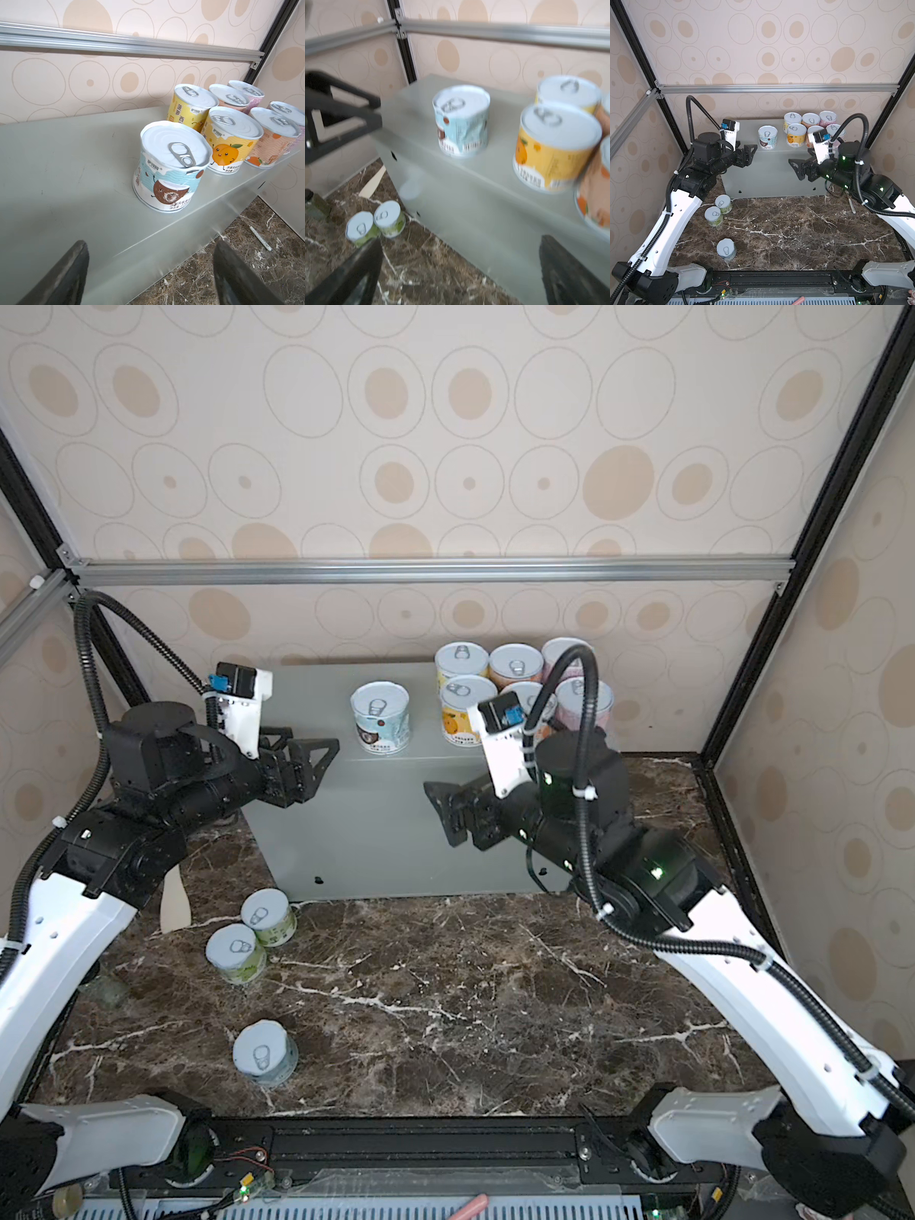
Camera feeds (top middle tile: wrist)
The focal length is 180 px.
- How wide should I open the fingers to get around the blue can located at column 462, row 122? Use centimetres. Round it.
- The blue can located at column 462, row 122: about 7 cm.
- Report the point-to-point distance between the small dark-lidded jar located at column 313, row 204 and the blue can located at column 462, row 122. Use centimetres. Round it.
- approx 59 cm
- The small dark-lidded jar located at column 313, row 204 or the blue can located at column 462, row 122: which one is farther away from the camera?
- That would be the small dark-lidded jar.
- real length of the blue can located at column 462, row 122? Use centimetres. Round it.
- I make the blue can located at column 462, row 122 about 10 cm.
